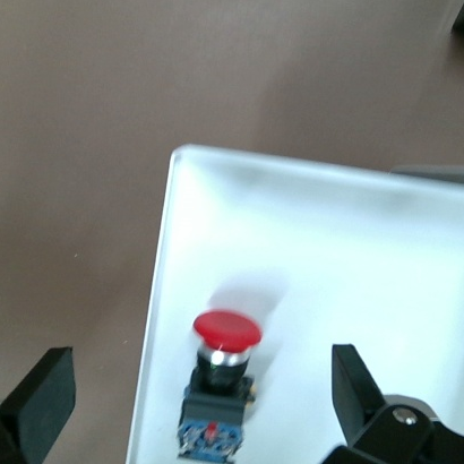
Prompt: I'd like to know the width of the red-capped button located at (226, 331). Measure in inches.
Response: About 1.4 inches across.

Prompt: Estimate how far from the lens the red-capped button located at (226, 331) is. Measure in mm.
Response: Somewhere near 239 millimeters.

